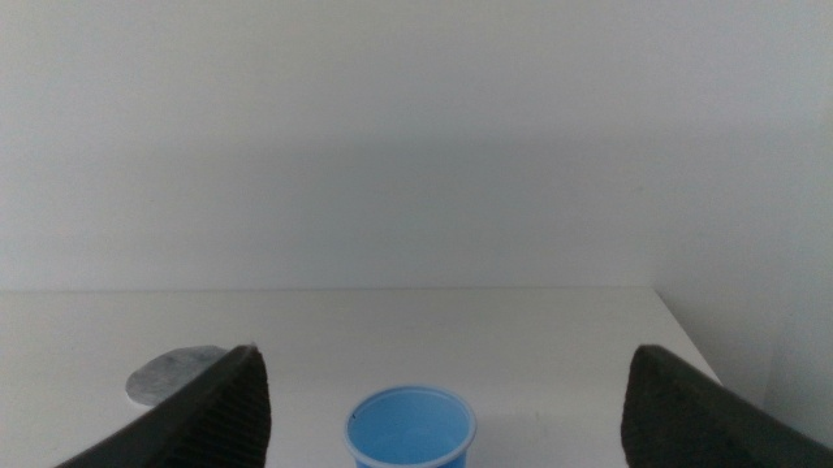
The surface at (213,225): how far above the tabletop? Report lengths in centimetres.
8.1

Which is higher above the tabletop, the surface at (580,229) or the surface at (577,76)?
surface at (577,76)

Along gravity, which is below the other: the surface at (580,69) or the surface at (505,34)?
surface at (580,69)

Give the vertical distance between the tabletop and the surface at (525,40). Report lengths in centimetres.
26.4

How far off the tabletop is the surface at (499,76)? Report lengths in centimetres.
23.2

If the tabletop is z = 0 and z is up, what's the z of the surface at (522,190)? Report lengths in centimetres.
11.5

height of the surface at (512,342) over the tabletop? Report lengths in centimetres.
0.0

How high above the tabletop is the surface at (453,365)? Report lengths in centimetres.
0.0

